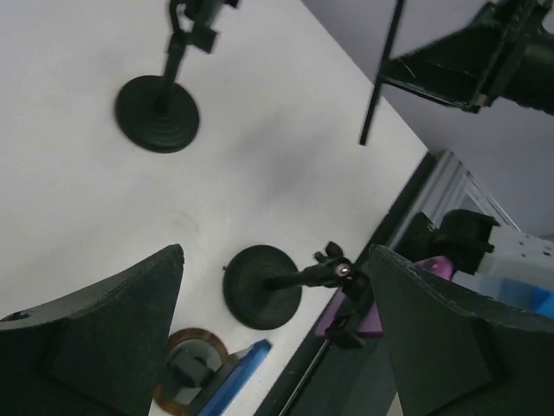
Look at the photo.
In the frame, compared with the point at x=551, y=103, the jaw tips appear lower.
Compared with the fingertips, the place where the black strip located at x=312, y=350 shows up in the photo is lower.
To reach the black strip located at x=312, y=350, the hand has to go right.
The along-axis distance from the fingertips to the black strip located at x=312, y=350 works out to 3 inches.
